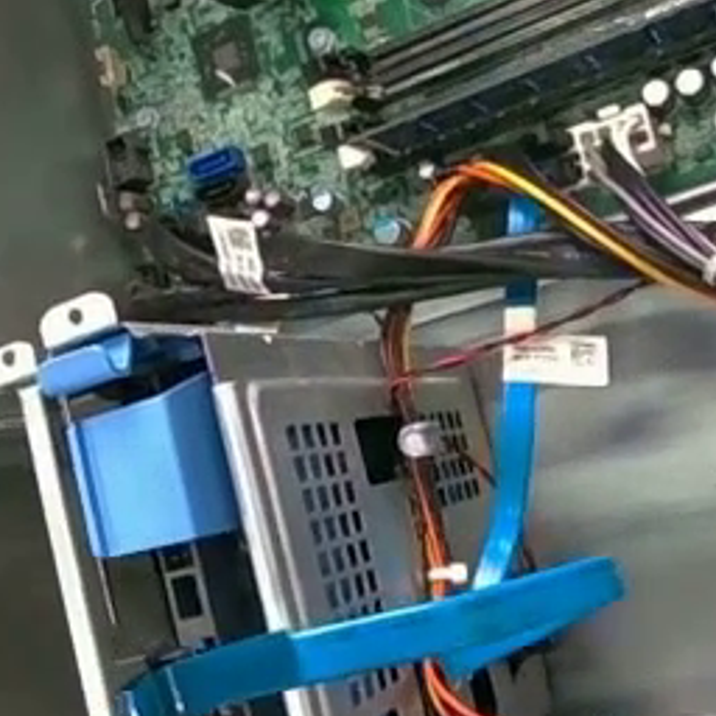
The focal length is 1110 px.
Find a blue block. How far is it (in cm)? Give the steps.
Location: (149, 462)
Edge pixels: (136, 403), (168, 545)
Size in pixels = √((168 − 136)² + (545 − 403)²) = 146 px
True size ≈ 2.6 cm
Depth = focal length × true size / size in pixels = 1110 × 2.6 / 146 = 19.8 cm
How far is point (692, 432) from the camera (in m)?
0.312
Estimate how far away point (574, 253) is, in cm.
25.7
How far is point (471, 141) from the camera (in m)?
0.312
